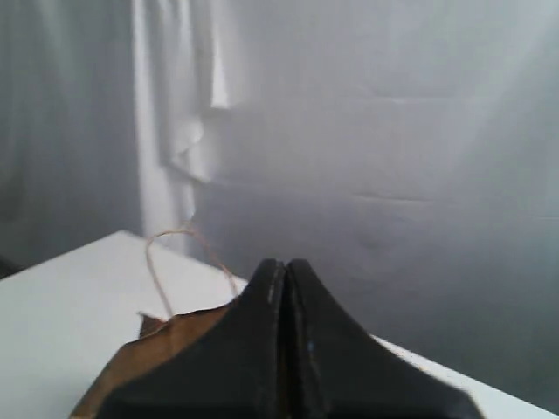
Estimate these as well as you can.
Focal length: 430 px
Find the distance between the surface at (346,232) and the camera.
Roughly 1.144 m.
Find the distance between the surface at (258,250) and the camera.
Roughly 1.308 m.
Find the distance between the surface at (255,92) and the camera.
Roughly 1.112 m.
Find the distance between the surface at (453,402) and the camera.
Roughly 0.053 m.
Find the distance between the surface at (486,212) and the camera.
Roughly 0.959 m.
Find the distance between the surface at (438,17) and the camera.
Roughly 0.851 m.
